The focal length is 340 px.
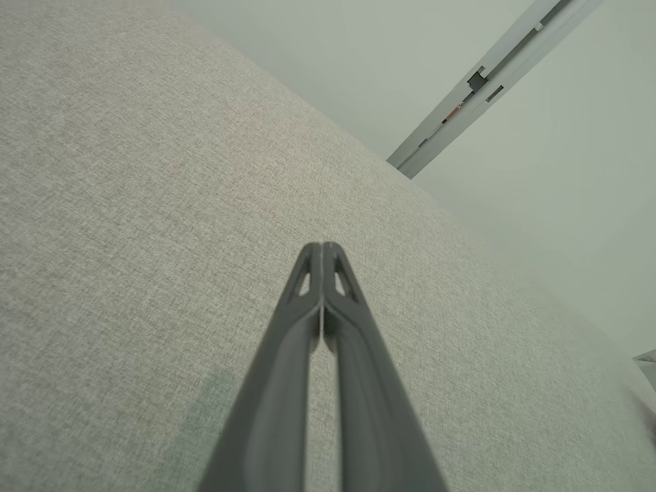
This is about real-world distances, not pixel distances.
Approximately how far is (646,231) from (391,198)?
750 millimetres

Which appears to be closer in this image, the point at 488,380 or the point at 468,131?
the point at 488,380

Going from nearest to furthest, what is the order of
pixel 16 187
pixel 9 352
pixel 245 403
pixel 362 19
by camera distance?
pixel 245 403, pixel 9 352, pixel 16 187, pixel 362 19

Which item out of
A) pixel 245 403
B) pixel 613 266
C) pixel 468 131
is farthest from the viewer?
pixel 613 266

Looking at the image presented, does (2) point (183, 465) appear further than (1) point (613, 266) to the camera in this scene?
No

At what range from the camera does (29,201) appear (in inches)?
5.48

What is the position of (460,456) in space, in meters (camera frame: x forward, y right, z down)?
(0.201, 0.079, 0.125)

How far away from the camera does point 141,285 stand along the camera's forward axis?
0.490 ft

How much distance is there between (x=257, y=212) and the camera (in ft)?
0.710

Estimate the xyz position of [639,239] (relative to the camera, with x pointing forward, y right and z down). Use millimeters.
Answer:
(753, 706, -14)

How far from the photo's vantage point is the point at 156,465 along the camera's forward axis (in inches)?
4.75

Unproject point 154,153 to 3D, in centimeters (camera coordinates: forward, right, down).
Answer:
(19.5, -10.5, -5.7)

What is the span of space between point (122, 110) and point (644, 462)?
0.569m

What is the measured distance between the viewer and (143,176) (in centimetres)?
18.1

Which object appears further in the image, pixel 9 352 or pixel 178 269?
pixel 178 269

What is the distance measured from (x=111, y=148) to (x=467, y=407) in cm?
27.5

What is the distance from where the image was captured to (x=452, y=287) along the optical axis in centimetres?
30.7

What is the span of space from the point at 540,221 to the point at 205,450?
0.835 metres

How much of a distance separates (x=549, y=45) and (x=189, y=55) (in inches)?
23.09

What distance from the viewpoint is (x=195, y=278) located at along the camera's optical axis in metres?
0.166

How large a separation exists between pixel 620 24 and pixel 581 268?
533 mm

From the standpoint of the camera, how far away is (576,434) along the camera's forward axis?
28.5 cm

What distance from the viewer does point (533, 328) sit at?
1.165ft
